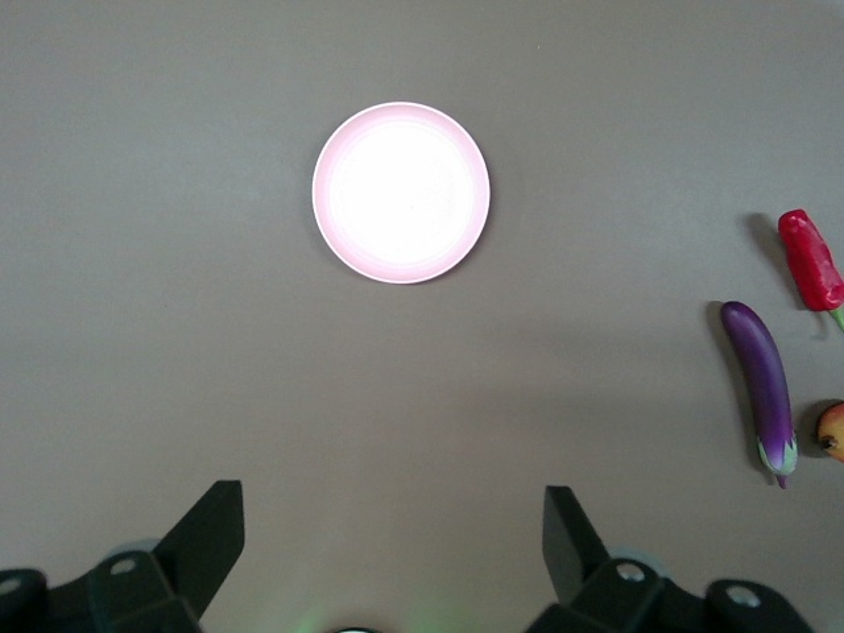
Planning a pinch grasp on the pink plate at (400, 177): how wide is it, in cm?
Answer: About 19.6 centimeters, judging by the image.
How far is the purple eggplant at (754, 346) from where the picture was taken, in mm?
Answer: Around 580 millimeters.
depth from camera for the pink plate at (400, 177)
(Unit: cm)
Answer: 58.1 centimeters or so.
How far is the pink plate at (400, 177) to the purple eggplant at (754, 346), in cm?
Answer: My estimate is 44.9 centimeters.
